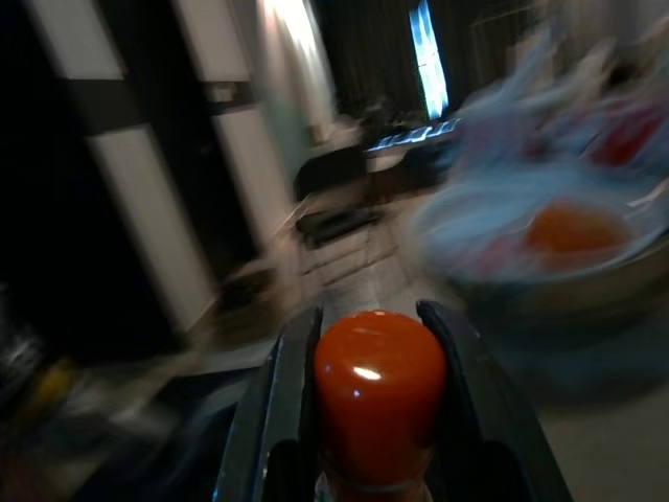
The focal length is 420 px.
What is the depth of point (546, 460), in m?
0.06
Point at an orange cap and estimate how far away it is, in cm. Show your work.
Position in the image: (378, 395)
Opposite edges: (318, 406), (439, 406)
Size in pixels = 439 - 318 = 121 px
True size ≈ 2.2 cm
Depth = focal length × true size / size in pixels = 420 × 2.2 / 121 = 7.6 cm
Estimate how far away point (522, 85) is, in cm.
46.7
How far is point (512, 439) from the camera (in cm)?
6.3
